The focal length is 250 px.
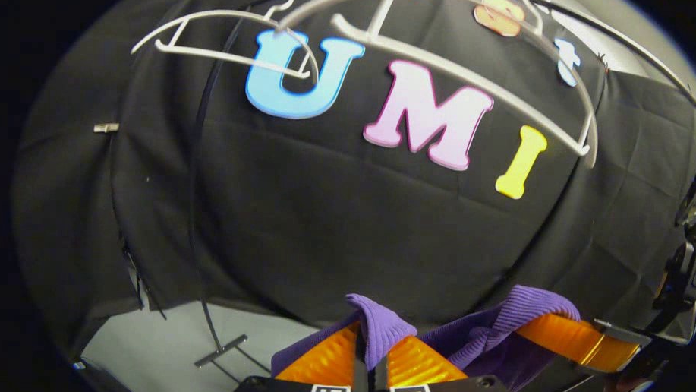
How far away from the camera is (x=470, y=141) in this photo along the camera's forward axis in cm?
57.1

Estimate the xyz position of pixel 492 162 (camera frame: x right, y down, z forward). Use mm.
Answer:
(393, -109, 579)

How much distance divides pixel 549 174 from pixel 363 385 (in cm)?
76.3

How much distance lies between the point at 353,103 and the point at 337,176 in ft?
0.73

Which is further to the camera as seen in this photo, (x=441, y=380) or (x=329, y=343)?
(x=329, y=343)

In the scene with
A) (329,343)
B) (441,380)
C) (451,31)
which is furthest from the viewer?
(451,31)

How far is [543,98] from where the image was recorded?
489 millimetres

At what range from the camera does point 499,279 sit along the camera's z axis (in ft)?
2.04

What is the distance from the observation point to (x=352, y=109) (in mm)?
596

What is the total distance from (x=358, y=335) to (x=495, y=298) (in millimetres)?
778

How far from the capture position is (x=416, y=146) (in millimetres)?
596

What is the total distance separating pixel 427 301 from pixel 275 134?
740 mm

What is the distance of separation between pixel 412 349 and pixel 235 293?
0.96 m

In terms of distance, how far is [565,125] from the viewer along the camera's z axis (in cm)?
49.8

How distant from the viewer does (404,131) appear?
0.59 m

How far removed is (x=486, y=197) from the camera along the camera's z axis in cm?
60.5

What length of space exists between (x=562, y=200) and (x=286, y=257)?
2.982 feet

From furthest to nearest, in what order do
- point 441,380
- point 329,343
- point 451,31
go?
point 451,31 → point 329,343 → point 441,380

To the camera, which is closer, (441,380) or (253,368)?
(441,380)

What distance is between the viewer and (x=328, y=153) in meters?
0.62

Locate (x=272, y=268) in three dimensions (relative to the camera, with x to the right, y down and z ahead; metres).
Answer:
(-0.262, 0.274, 0.762)

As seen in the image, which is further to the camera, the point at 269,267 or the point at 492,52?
the point at 269,267

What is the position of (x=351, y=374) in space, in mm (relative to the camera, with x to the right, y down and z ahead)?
(-1, 81, 73)
